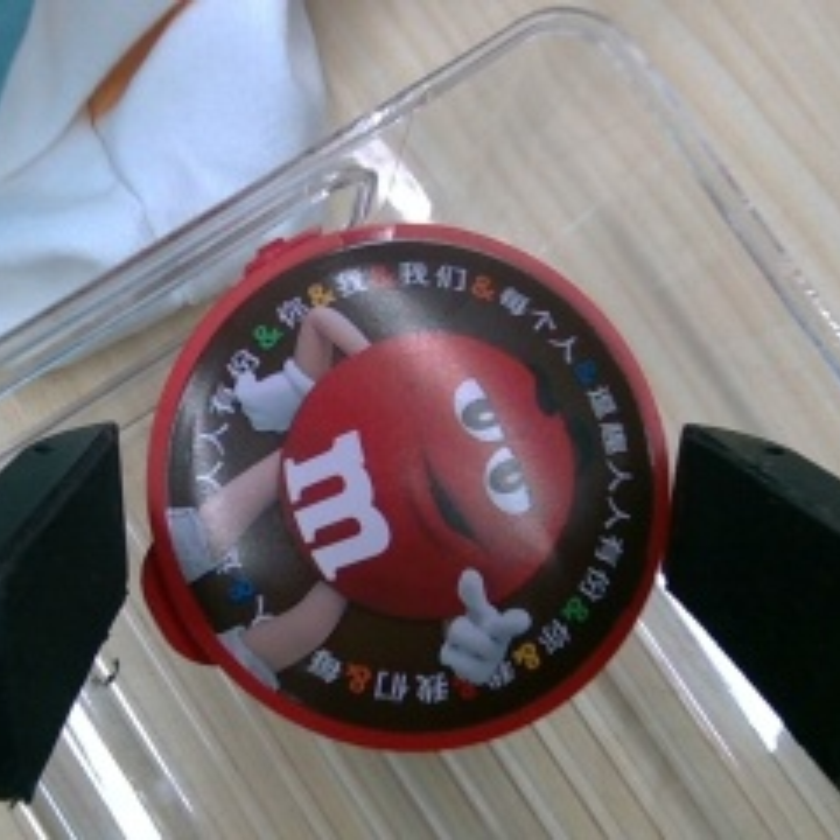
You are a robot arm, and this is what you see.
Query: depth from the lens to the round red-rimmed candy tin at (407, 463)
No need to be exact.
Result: 3 inches
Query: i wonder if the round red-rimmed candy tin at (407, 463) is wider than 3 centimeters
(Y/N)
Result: Y
